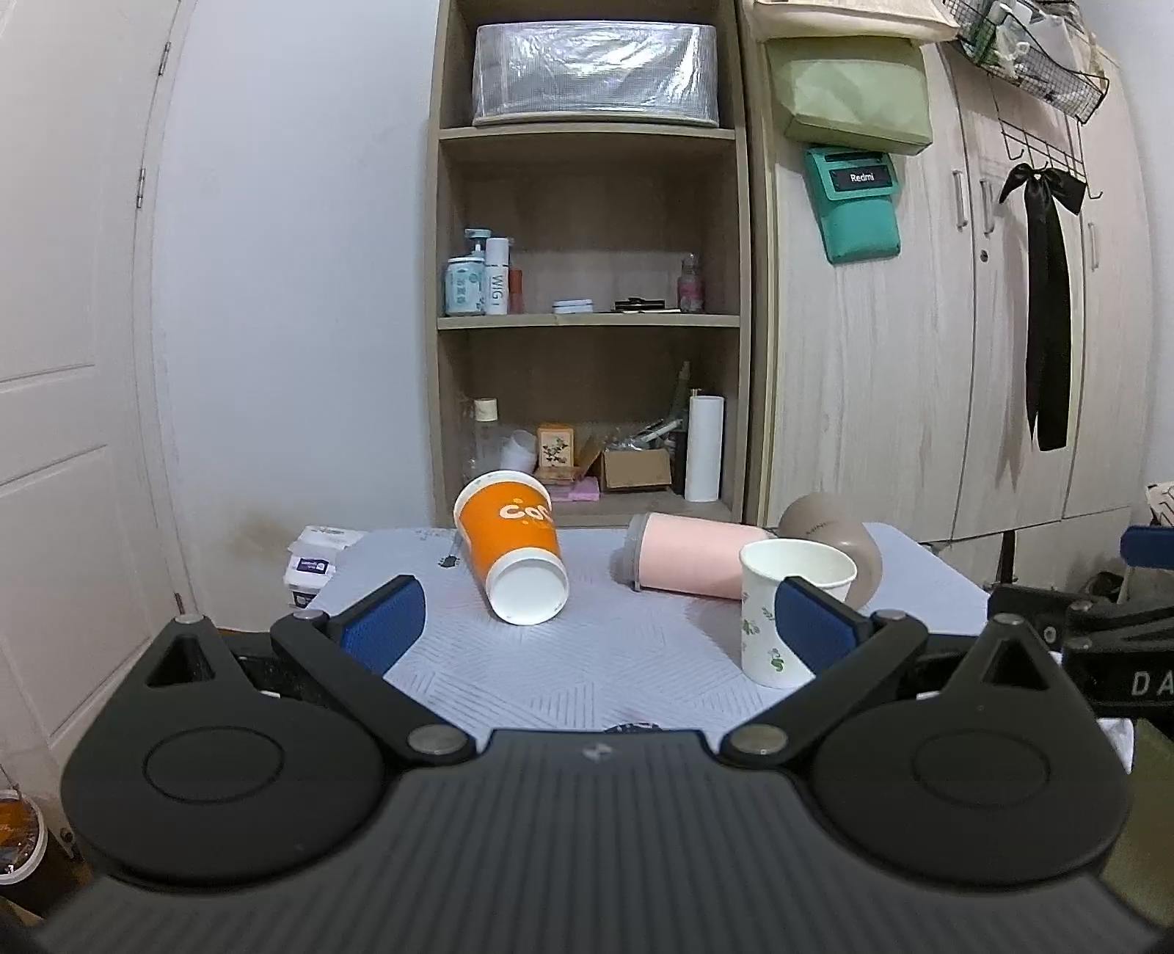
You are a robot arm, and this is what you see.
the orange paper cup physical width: 68 mm
